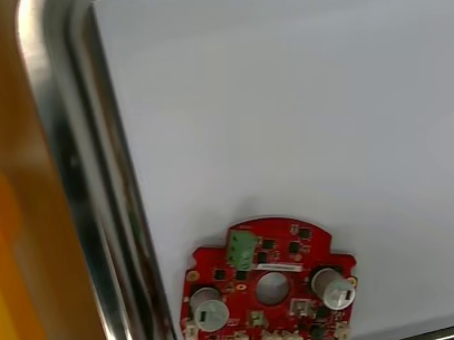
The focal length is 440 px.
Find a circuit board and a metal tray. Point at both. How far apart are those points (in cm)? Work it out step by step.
Circuit board: at (256, 303), depth ≈ 22.2 cm
Metal tray: at (60, 46), depth ≈ 16.6 cm
Gap across the image ≈ 14.2 cm
Depth gap = 22.2 - 16.6 = 5.6 cm
Total distance = √(gap across the image² + depth gap²) = √(14.2² + 5.6²) = 15.3 cm
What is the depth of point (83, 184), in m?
0.17
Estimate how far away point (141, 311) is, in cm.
21.4
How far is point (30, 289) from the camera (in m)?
0.22
